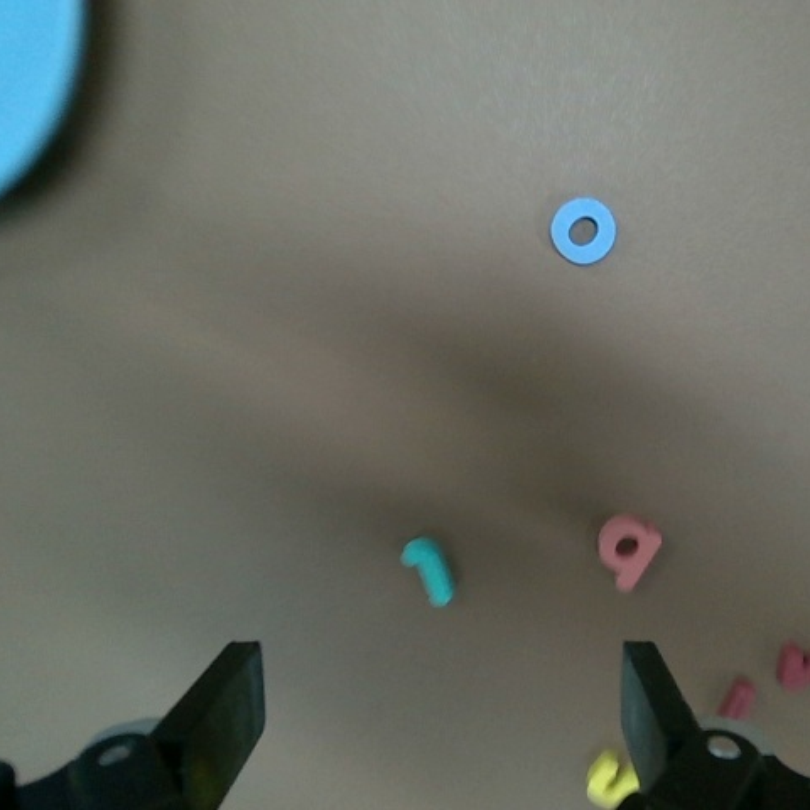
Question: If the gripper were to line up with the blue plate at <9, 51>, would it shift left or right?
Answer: left

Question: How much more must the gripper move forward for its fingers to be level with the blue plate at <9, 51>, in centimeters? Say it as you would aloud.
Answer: ten centimetres

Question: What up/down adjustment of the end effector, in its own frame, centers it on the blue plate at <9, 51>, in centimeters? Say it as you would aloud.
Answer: up: nineteen centimetres

